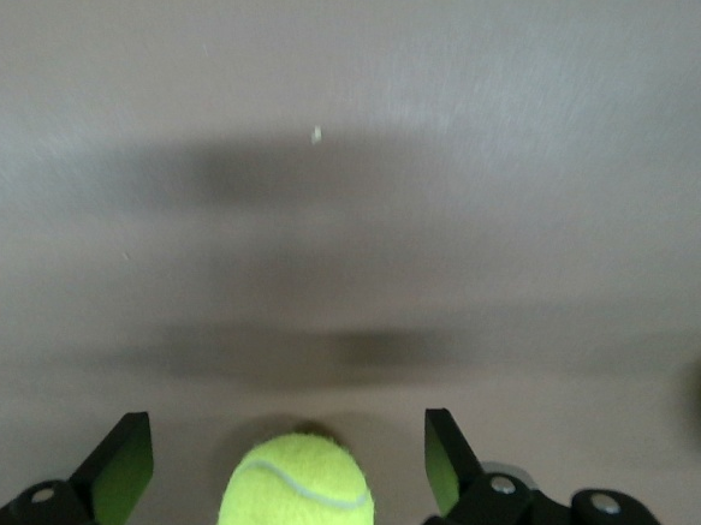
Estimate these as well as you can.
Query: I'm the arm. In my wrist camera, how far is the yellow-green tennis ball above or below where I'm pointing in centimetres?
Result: 3.7cm down
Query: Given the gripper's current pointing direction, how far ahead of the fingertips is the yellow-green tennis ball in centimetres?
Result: ~1.7cm
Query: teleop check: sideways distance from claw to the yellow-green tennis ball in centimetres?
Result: 0.3cm right
